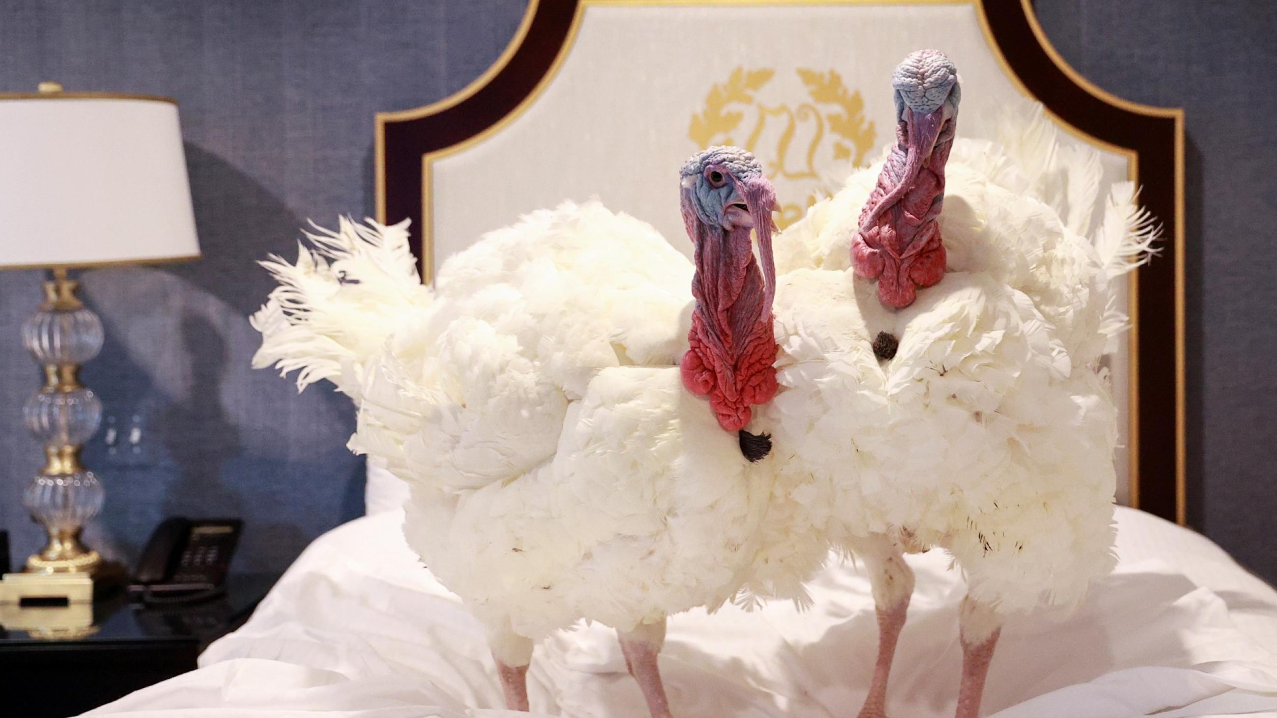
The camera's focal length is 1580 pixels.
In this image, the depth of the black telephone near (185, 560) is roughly 286.7 cm.
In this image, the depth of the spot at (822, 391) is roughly 183.5 cm.
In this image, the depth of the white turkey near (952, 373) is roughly 181.1 cm.
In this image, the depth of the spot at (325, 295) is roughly 216.7 cm.
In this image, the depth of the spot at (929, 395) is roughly 181.1 cm.
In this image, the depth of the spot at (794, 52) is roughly 289.0 cm.
